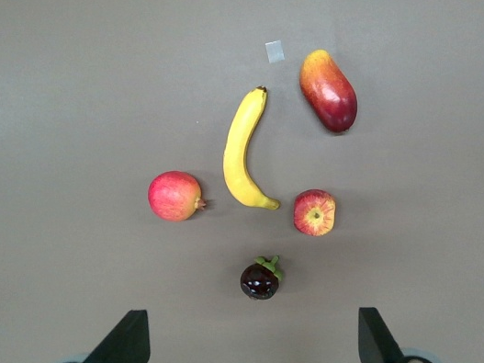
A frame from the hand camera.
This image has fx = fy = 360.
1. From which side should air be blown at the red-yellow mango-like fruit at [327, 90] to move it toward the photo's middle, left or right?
right
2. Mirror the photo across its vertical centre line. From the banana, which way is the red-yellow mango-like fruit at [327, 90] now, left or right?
left
